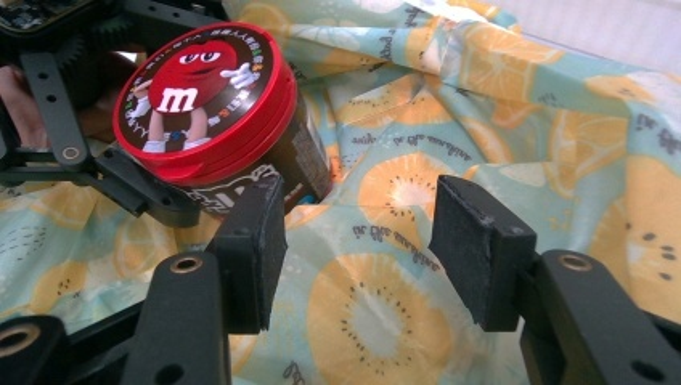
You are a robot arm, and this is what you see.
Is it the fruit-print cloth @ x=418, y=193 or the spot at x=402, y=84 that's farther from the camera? The spot at x=402, y=84
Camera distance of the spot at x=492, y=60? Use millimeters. 135mm
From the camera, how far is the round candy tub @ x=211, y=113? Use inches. 4.3in
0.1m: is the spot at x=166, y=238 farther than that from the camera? Yes
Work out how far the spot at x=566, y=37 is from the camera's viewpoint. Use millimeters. 176mm
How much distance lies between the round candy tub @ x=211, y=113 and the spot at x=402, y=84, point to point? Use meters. 0.103m
